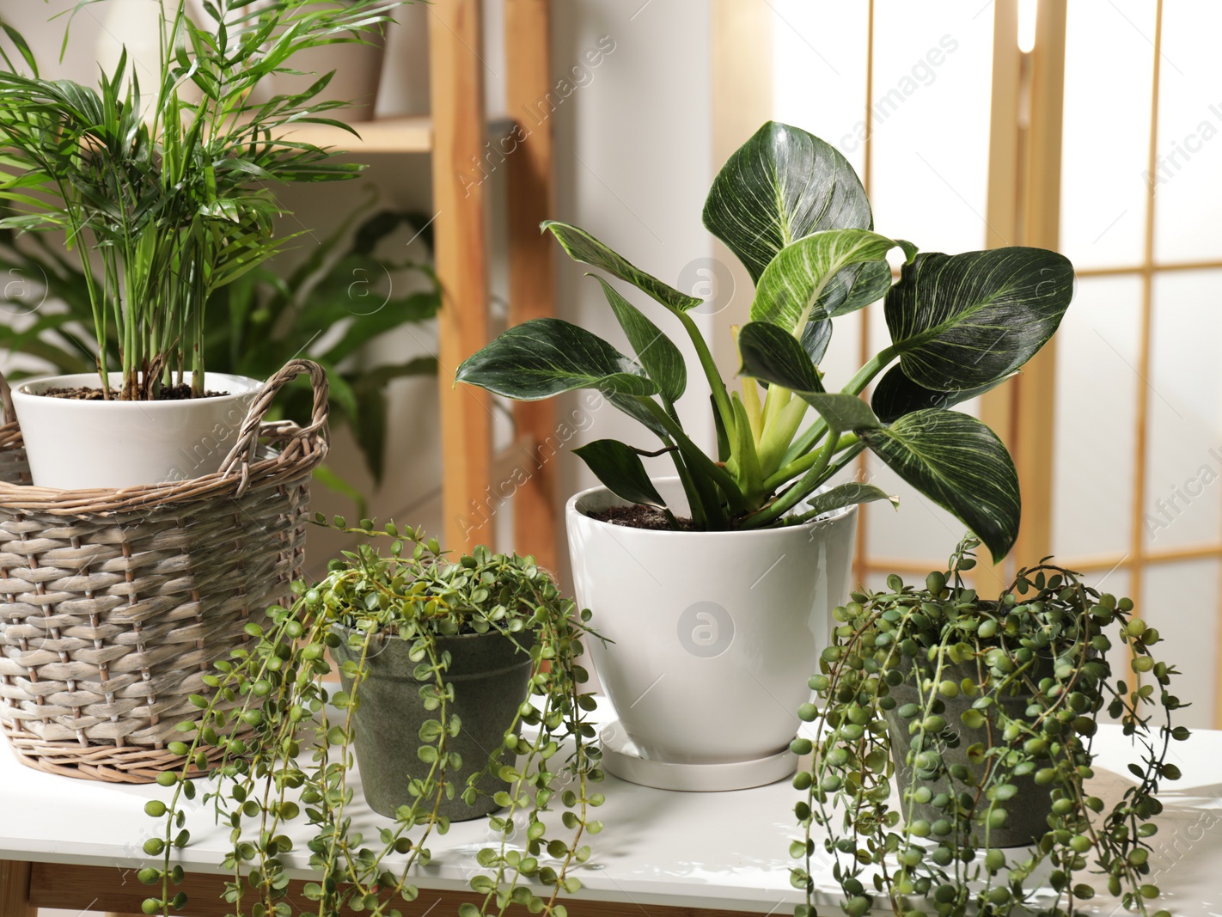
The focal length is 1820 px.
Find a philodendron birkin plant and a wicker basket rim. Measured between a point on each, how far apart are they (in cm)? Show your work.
Philodendron birkin plant: at (772, 447), depth ~ 103.5 cm
Wicker basket rim: at (126, 498), depth ~ 99.4 cm
Gap across the image ~ 35.9 cm
Depth gap = 103.5 - 99.4 = 4.1 cm
Distance = sqrt(gap across the image**2 + depth gap**2) = sqrt(35.9**2 + 4.1**2) = 36.1 cm
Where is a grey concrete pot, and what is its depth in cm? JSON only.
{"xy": [406, 714], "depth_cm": 97.3}
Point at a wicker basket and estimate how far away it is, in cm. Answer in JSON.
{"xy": [119, 580], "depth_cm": 101.4}
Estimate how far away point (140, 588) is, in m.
1.015
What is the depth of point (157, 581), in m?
1.019
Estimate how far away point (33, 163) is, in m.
1.029
